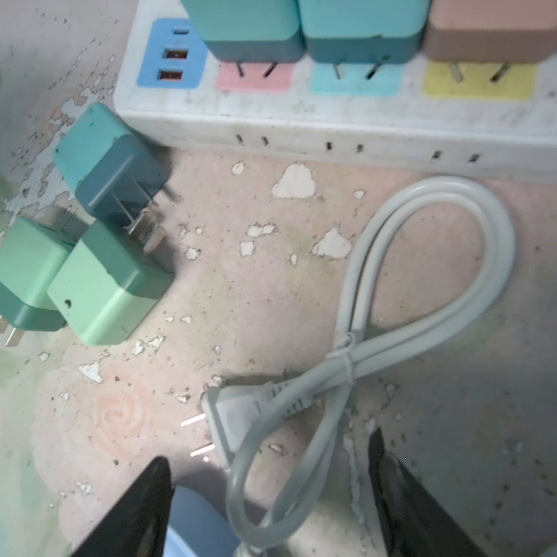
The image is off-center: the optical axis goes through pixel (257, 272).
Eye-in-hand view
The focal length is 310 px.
Operator: Write the position of the white two-pin plug relative to the camera as x, y, z, in centimeters, using the axes x right, y down, z forward.
Robot: (-1.6, 5.1, 13.0)
Operator: Could you estimate how far the teal cube adapter is from the gripper's fingertips in each direction? Please give signed x, y, z in centimeters, where the axes are x right, y down, z forward.
Robot: (-7.9, -10.7, 5.9)
